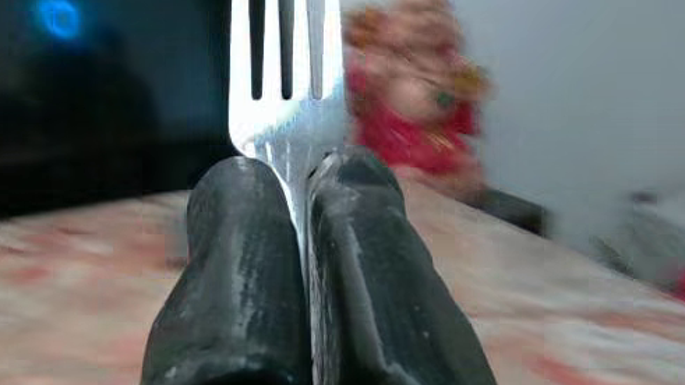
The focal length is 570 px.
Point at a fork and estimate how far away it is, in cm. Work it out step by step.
Position in the image: (290, 131)
Opposite edges: (229, 101), (343, 101)
Size in the image = 343 − 229 = 114 px
Real size ≈ 2.2 cm
Distance from the camera = focal length × real size ÷ size in the image = 570 × 2.2 ÷ 114 = 11.0 cm
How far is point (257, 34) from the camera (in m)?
0.109
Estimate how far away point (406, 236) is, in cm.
7.3
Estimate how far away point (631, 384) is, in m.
0.362
